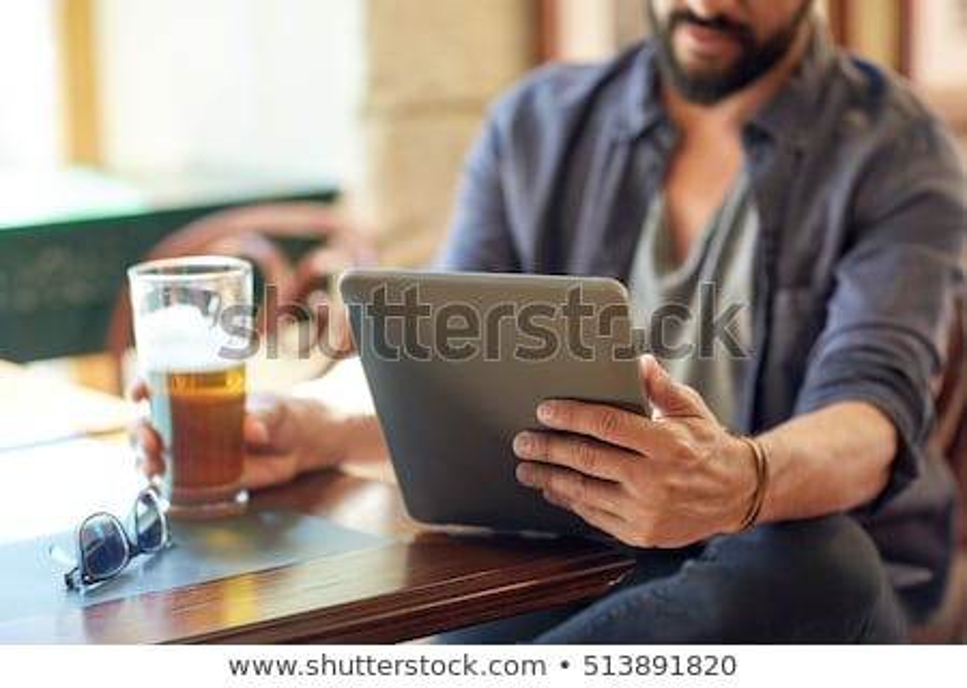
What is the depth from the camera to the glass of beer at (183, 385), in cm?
185.1
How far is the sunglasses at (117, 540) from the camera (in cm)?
170.5
